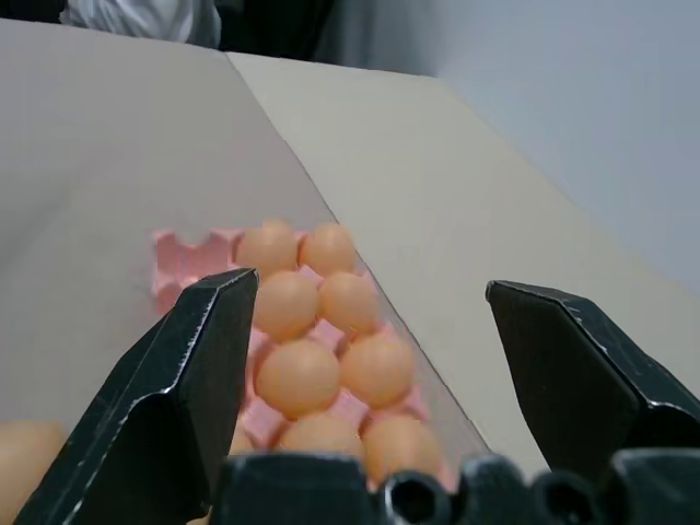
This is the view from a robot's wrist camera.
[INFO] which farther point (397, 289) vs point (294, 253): Point (397, 289)
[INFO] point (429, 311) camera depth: 34 centimetres
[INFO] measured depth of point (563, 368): 7 centimetres
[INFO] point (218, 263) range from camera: 29 centimetres
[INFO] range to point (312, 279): 28 centimetres
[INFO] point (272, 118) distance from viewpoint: 52 centimetres
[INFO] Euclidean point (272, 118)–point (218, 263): 29 centimetres
